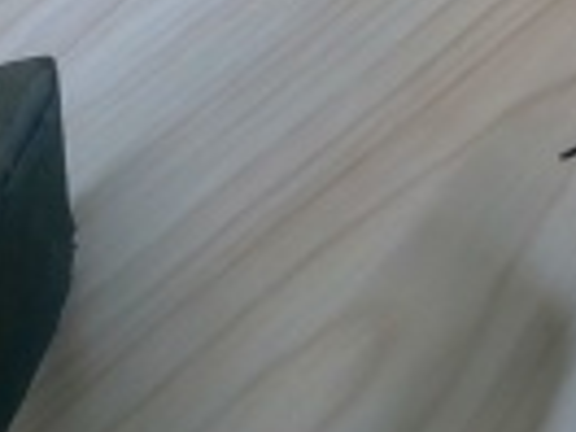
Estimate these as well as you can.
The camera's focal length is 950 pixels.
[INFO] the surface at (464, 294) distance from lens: 11.1 centimetres.
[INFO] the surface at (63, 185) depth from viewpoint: 9.1 centimetres.
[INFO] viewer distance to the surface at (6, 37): 11.4 centimetres.
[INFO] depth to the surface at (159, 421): 10.0 centimetres.
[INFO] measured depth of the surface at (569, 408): 10.8 centimetres.
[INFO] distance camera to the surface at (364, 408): 10.4 centimetres.
